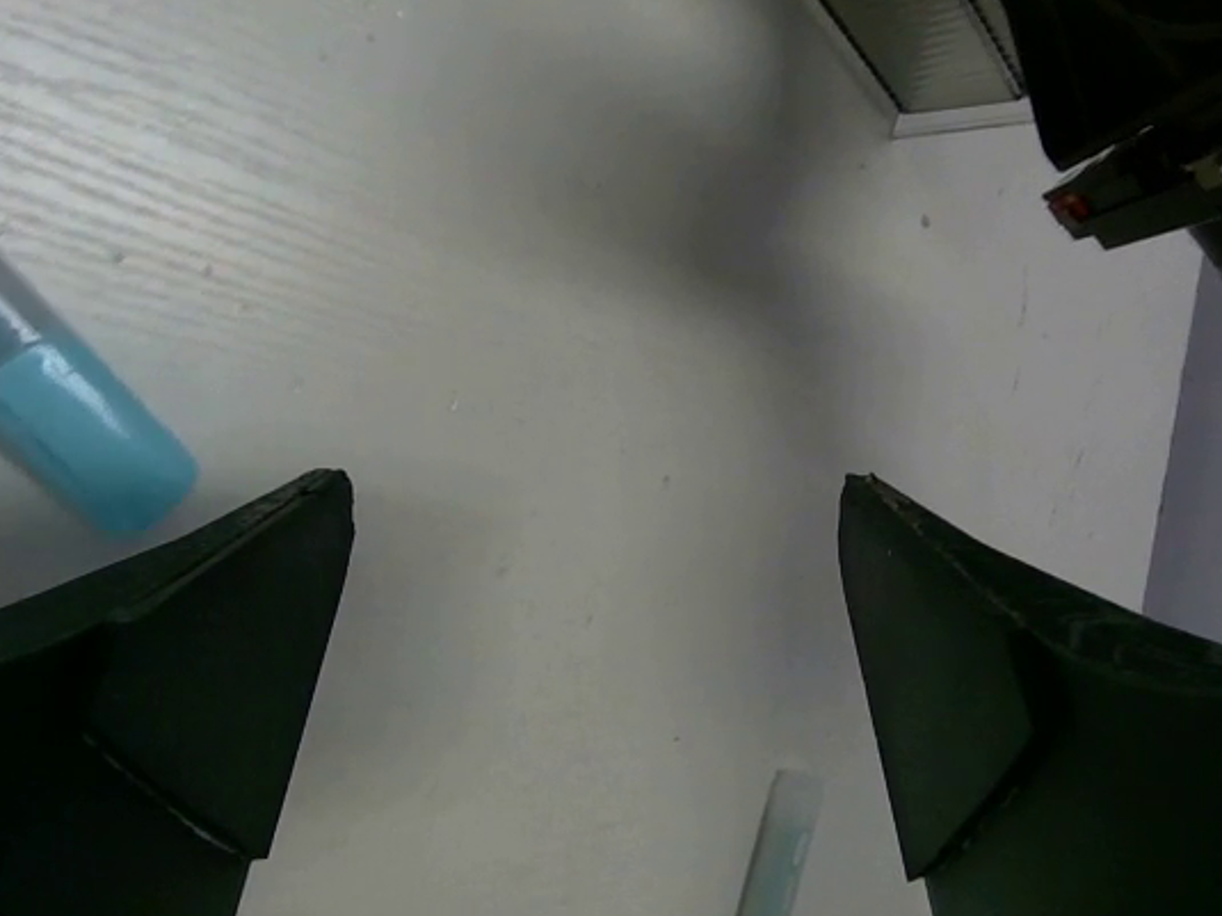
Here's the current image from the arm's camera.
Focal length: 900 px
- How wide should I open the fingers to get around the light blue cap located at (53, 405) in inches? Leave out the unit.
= 1.0
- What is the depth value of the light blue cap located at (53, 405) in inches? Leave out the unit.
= 6.8
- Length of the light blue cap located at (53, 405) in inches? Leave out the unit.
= 1.7
